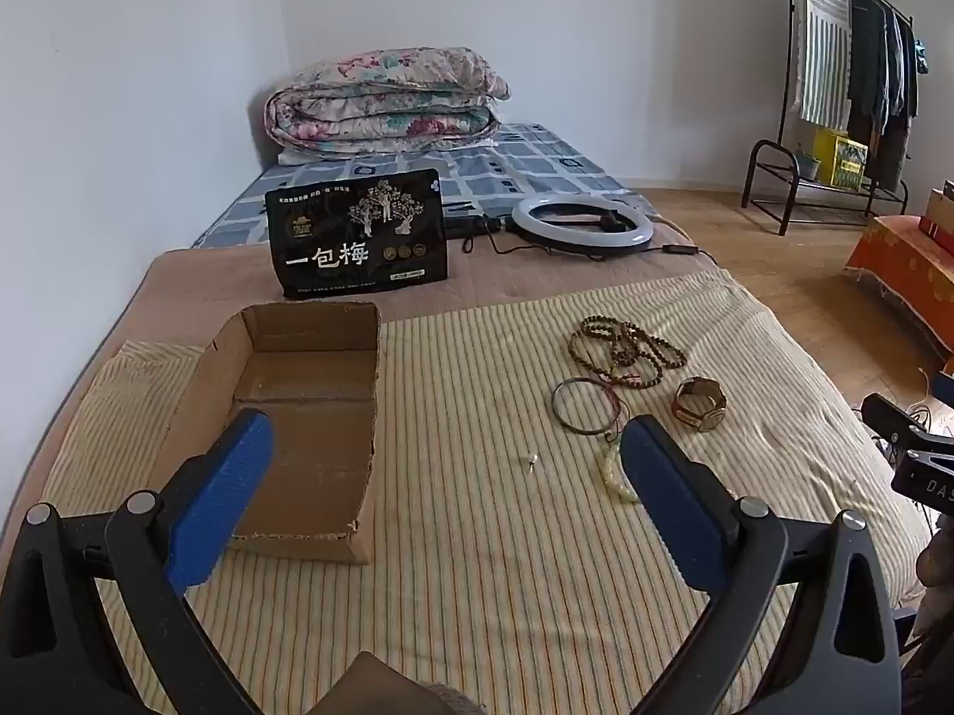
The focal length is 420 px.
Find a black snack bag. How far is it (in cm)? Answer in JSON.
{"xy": [355, 236], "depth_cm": 54.9}
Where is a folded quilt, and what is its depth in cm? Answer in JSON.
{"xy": [383, 96], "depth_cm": 115.1}
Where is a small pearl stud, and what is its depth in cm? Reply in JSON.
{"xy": [531, 461], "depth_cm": 33.1}
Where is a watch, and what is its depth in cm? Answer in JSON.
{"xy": [700, 403], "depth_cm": 36.6}
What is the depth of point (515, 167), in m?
1.071
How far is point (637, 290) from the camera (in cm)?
54.2
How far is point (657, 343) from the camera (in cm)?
44.6
